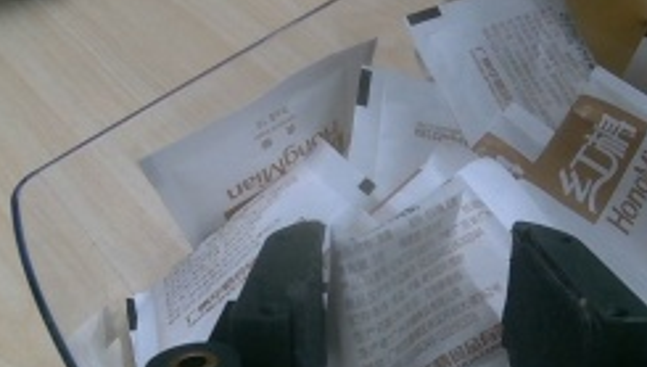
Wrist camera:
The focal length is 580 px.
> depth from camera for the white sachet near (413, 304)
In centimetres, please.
10.3 centimetres
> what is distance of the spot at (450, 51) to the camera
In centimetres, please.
15.9 centimetres
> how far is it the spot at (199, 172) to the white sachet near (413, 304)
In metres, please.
0.068 metres
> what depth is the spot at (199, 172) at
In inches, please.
5.7 inches
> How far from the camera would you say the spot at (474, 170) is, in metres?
0.128 metres
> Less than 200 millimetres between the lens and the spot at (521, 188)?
yes
